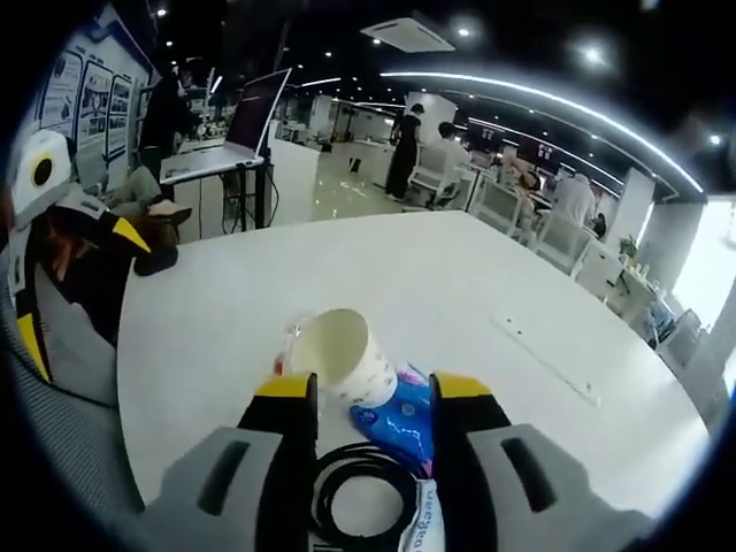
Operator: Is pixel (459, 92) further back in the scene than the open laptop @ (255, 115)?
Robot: yes
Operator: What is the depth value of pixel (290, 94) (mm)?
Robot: around 4552mm
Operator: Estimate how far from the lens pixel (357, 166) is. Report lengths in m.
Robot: around 4.816m
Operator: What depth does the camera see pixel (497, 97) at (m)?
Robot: around 3.618m
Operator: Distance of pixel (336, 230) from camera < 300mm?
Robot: no
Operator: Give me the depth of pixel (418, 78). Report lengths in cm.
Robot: around 431.8cm
